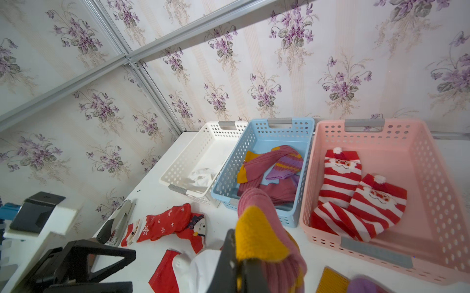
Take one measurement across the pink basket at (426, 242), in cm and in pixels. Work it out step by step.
True size ≈ 29.1 cm
Edges: (385, 119), (385, 266)
Apparent size = 266 − 119 = 147 px
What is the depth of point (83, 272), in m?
0.231
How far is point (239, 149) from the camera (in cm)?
52.7
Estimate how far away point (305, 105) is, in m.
0.545
